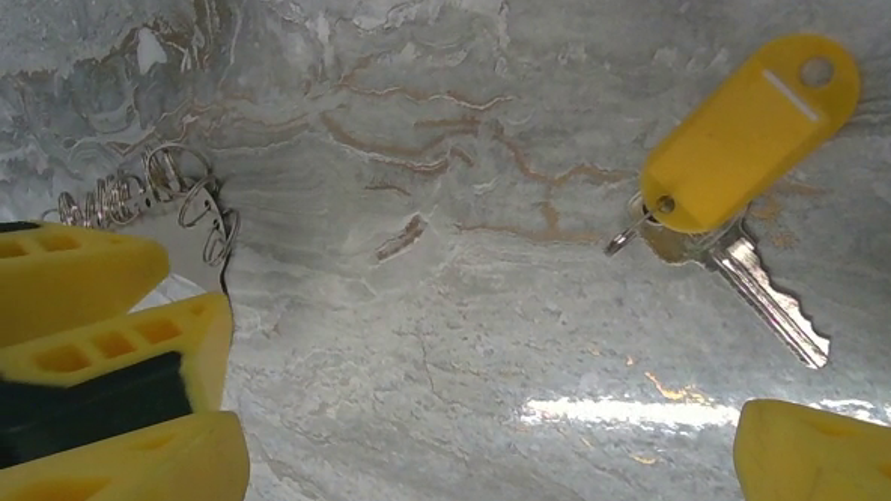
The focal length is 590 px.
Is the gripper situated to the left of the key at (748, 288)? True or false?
True
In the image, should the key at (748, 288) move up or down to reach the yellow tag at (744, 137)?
Up
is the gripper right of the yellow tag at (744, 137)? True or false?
False
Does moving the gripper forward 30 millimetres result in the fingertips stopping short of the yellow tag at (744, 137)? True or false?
True
